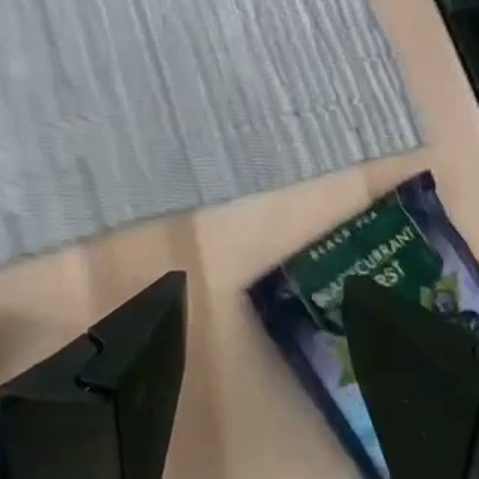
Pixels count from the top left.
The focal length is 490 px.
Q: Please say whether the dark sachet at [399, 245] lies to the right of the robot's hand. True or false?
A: True.
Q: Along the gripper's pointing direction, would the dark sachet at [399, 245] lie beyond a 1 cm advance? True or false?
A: True.
